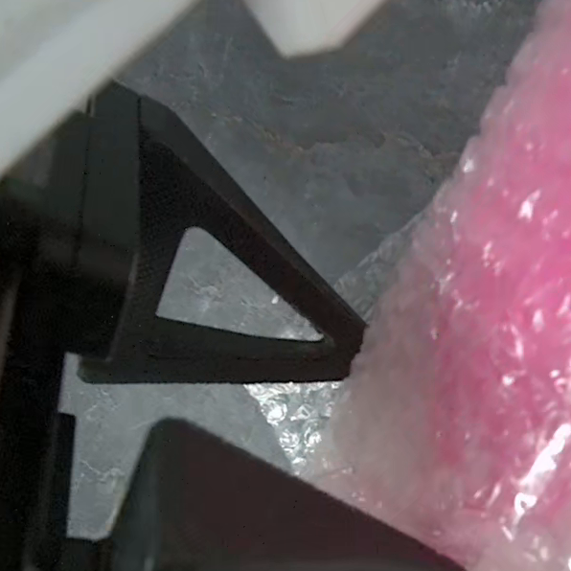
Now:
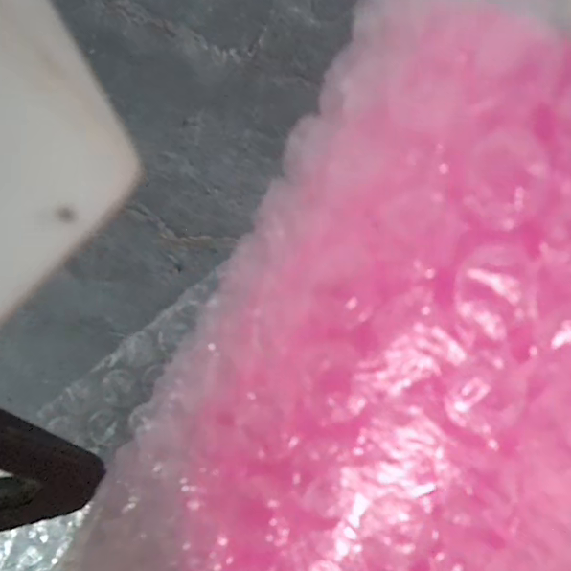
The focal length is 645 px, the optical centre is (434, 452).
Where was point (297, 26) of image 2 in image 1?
out of view
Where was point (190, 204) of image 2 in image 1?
[444, 129]
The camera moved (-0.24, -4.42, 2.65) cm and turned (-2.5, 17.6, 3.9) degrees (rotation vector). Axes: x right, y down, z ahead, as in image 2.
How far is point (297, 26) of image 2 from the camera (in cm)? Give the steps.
Match in image 1: out of view, so can't triangulate
Estimated depth ~ 16.6 cm
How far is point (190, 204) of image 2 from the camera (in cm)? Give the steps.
Match in image 1: (444, 129)
Lens distortion: small, but non-square pixels can throw off triangulation
Estimated depth ~ 16.8 cm
